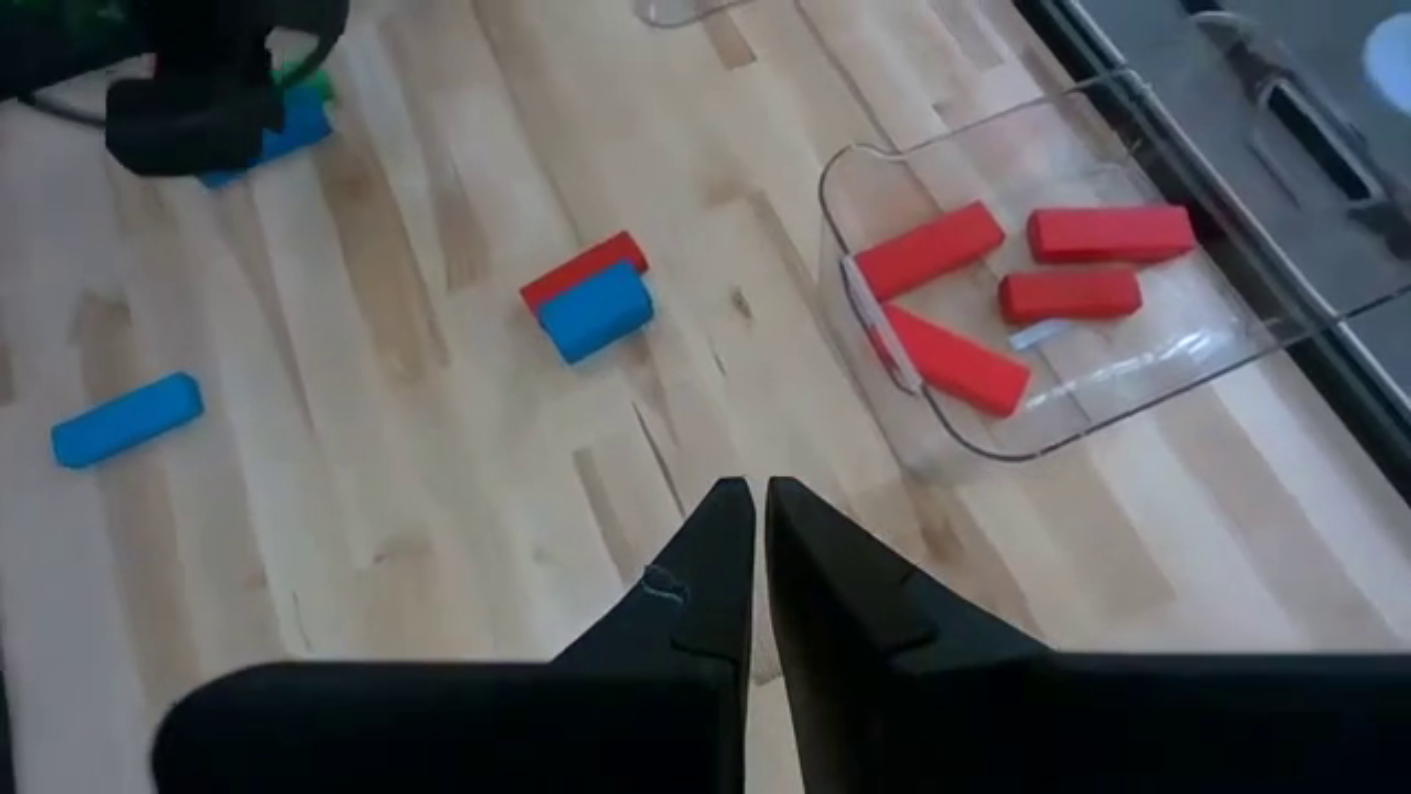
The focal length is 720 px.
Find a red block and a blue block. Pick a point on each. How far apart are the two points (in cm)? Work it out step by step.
Red block: at (942, 245), depth: about 42.3 cm
Blue block: at (155, 409), depth: about 40.8 cm
Gap in the image plane: about 46.6 cm
Depth gap = 42.3 - 40.8 = 1.5 cm
Straight-line distance = sqrt(gap in the image plane^2 + depth gap^2) = sqrt(46.6^2 + 1.5^2) = 46.6 cm
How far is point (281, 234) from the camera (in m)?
0.461
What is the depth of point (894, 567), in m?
0.076
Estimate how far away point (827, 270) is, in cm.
44.0
